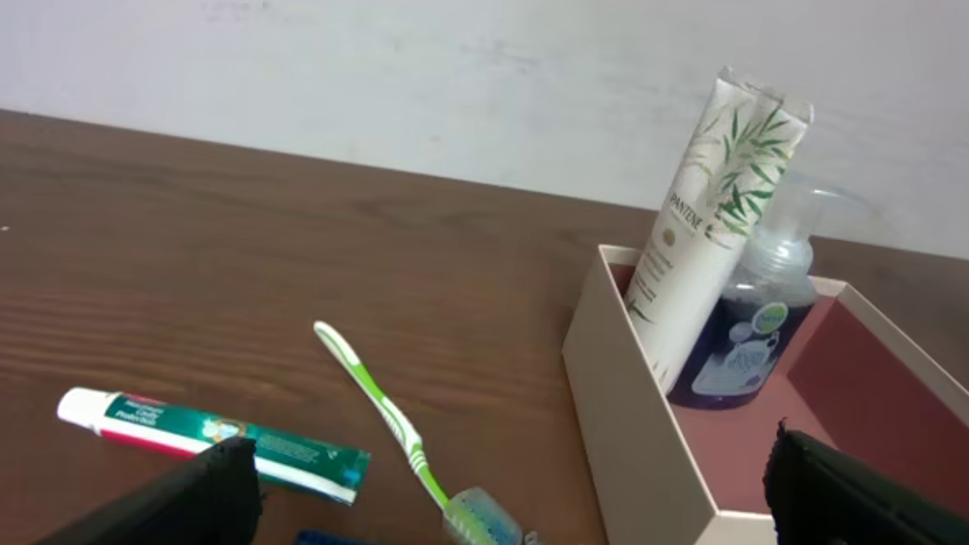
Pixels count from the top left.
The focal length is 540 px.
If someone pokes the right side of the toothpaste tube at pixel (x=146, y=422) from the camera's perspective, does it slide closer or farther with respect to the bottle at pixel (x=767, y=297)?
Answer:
Farther.
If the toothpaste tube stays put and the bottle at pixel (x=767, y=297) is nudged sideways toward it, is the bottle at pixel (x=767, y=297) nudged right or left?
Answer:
Left.
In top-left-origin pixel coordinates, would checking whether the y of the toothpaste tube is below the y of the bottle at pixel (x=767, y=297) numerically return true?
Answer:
No.
